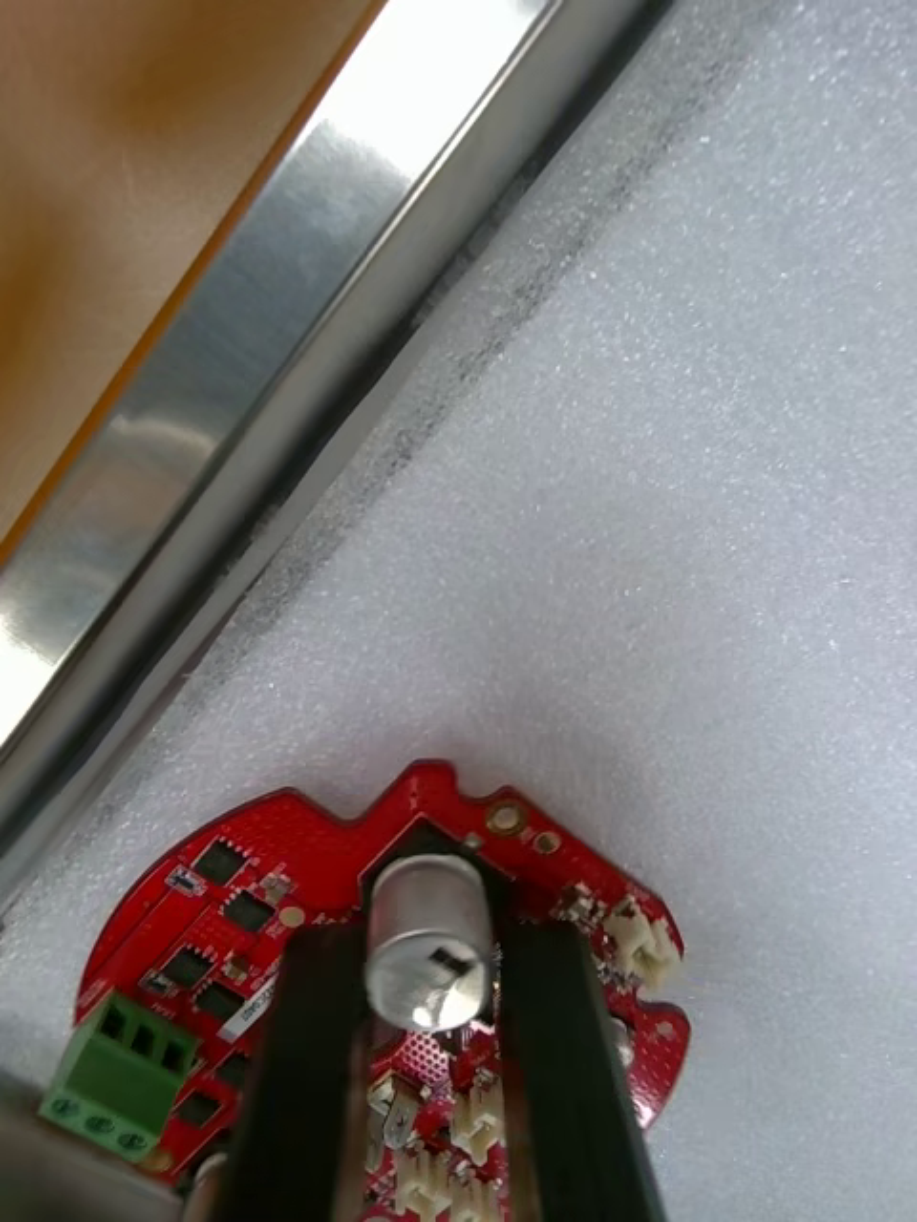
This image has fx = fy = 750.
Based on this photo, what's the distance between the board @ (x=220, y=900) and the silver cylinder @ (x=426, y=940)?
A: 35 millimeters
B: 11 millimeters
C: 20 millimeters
A
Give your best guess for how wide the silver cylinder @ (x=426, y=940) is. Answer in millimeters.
16 millimeters.
